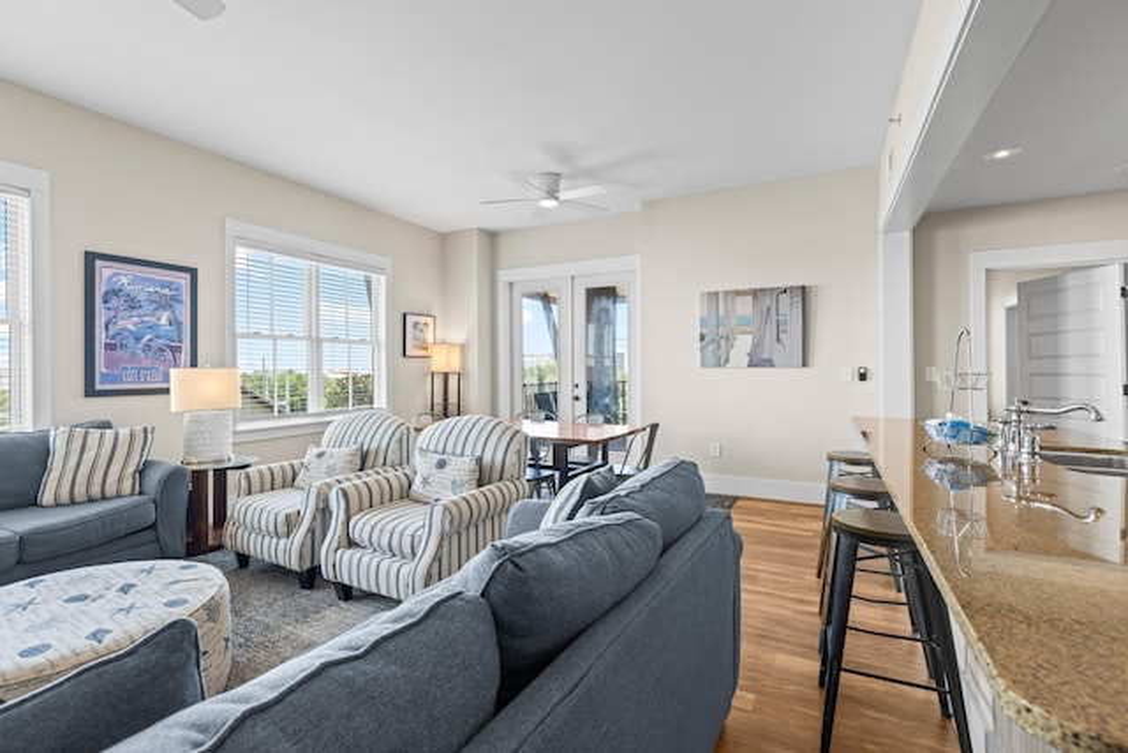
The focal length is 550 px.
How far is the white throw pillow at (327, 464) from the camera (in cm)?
329.9
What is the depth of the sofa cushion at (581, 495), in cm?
163.1
